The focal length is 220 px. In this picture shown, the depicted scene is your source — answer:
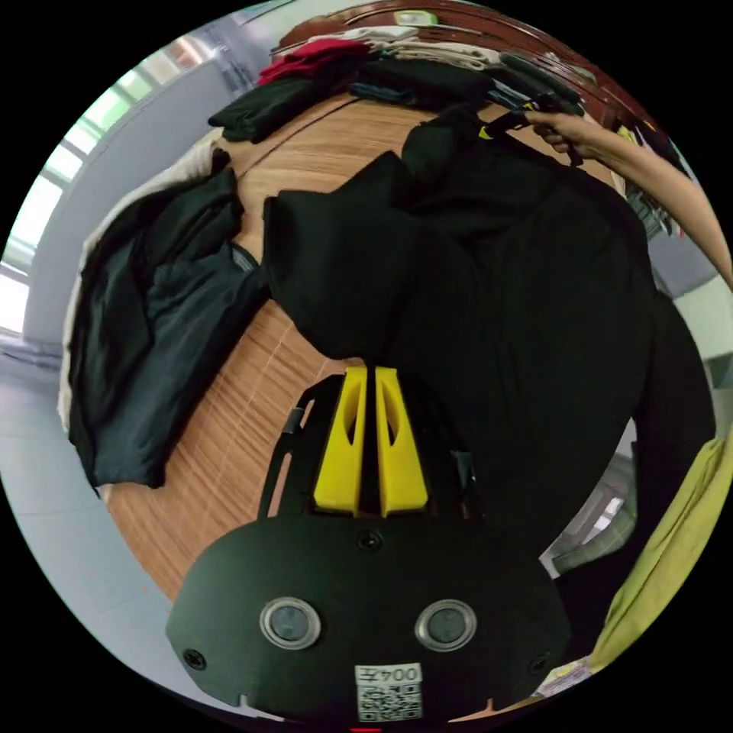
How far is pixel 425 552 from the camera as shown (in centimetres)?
4.3
